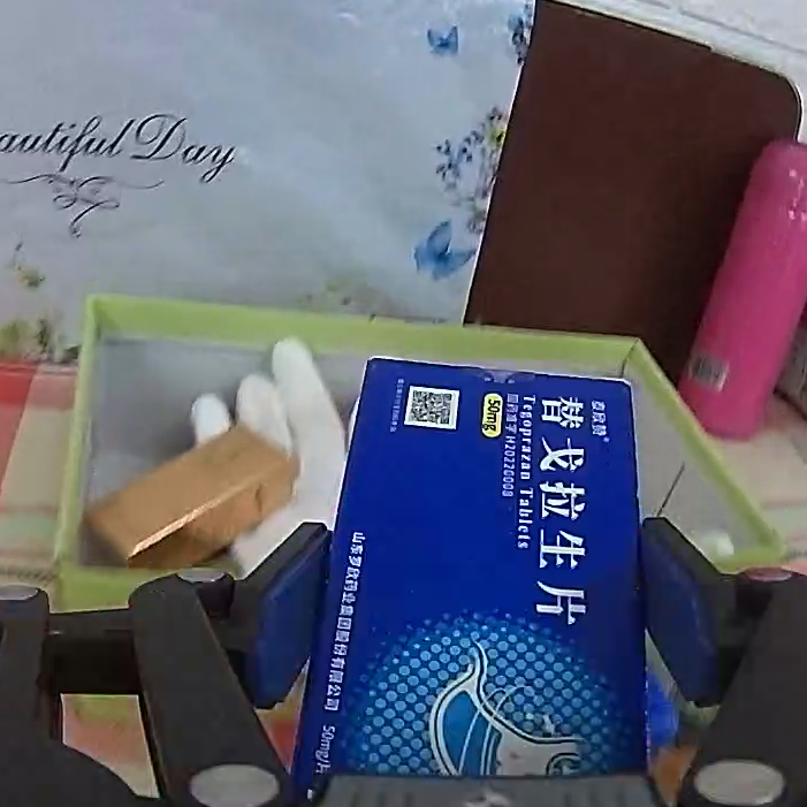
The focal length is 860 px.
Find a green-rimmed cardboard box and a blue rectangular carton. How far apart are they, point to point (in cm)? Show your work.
Green-rimmed cardboard box: pixel (153, 357), depth ≈ 37.2 cm
Blue rectangular carton: pixel (480, 627), depth ≈ 12.5 cm
Gap across the image ≈ 15.4 cm
Depth gap = 37.2 - 12.5 = 24.7 cm
Distance = √(gap across the image² + depth gap²) = √(15.4² + 24.7²) = 29.1 cm
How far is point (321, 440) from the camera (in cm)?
36.6
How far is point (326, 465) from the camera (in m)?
0.359
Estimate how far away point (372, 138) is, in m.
0.468
